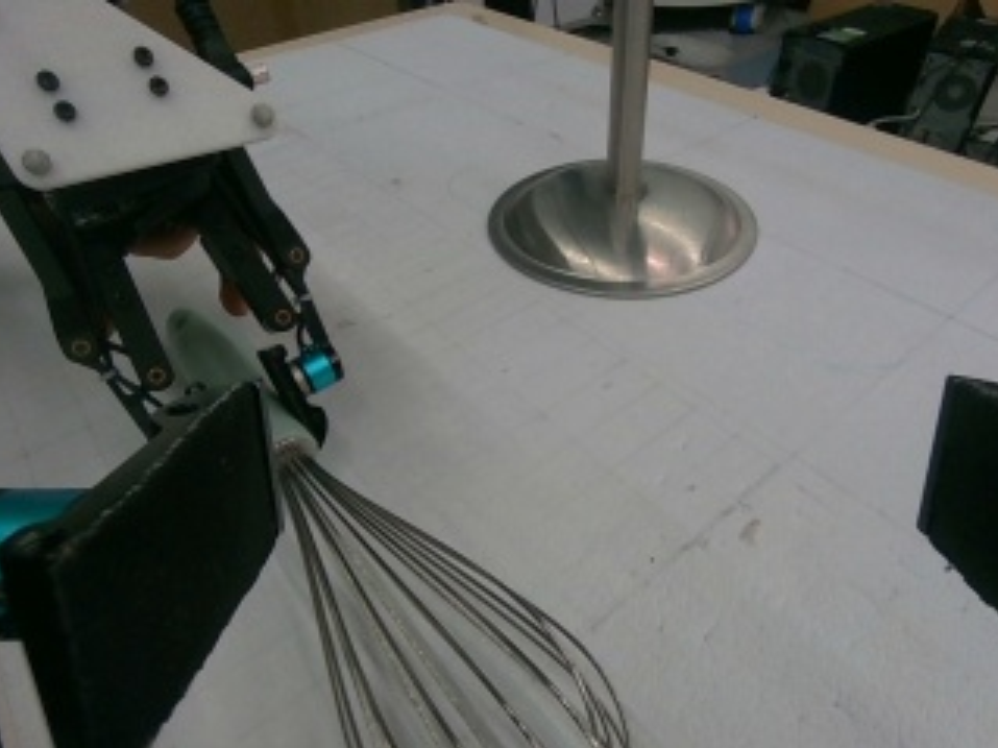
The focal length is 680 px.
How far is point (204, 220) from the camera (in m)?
0.23
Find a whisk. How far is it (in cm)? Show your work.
Pixel: (458, 671)
Edge pixels: (339, 715), (462, 557)
Size in the image = √((462 - 339)² + (715 - 557)²) = 200 px
Physical size ≈ 5.8 cm
Distance from the camera = focal length × physical size / size in the image = 680 × 5.8 / 200 = 19.7 cm
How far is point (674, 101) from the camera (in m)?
0.51
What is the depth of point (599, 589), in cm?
21.5
